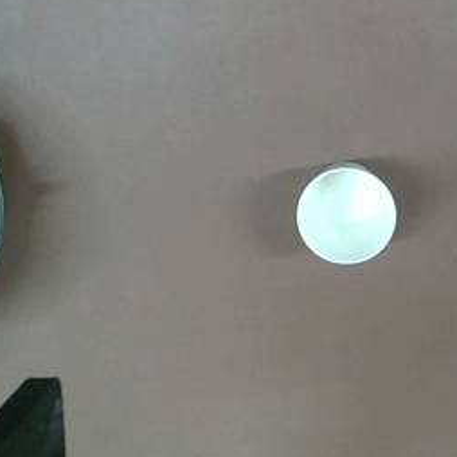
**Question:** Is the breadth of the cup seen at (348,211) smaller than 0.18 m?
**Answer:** yes

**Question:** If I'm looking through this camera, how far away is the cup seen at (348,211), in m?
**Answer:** about 0.546 m

